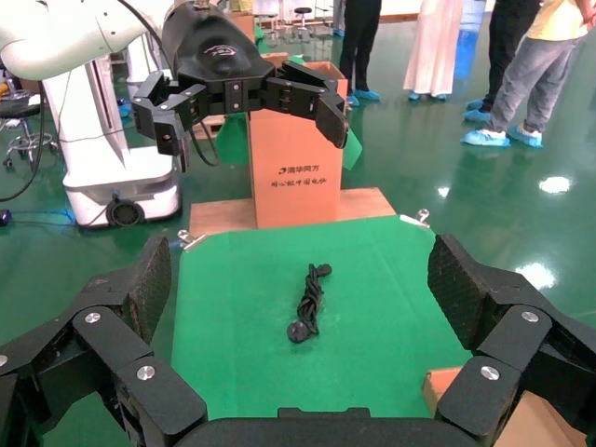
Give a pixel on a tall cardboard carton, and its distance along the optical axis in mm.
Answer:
[295,157], 1787 mm

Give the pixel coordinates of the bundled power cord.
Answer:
[308,304]

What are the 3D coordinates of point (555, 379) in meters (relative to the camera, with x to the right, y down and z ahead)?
(0.061, 0.037, 0.099)

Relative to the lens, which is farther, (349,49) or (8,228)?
(349,49)

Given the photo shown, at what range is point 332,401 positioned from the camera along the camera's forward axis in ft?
2.010

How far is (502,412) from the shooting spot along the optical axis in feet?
0.244

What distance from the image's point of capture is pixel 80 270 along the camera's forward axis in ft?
6.334

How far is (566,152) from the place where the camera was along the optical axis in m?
2.966

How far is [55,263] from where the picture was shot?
6.485 ft

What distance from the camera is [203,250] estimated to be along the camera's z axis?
92.8cm

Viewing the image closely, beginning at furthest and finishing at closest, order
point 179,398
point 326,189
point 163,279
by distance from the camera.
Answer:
1. point 326,189
2. point 163,279
3. point 179,398

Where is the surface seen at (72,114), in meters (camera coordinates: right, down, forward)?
(-1.084, -0.525, 1.886)

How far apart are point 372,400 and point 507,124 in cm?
311.8

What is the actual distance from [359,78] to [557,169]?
6.221 feet

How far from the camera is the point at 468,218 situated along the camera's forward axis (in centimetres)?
229.5

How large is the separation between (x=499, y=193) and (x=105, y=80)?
2.301 m

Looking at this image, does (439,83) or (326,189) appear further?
(439,83)

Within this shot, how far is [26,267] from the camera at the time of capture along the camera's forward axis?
1941mm

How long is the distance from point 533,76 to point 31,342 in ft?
10.291
